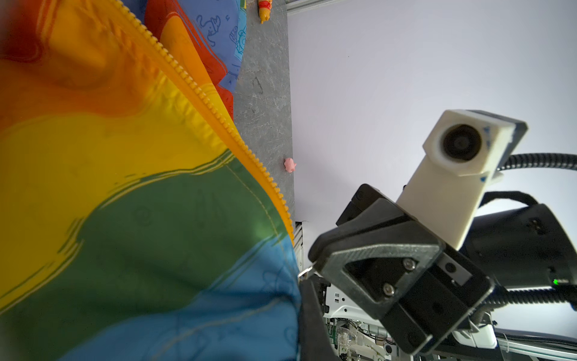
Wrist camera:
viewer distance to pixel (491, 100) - 57.5 centimeters
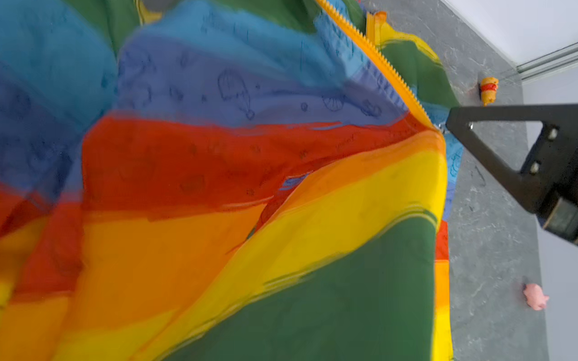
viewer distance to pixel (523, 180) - 15.1 centimeters
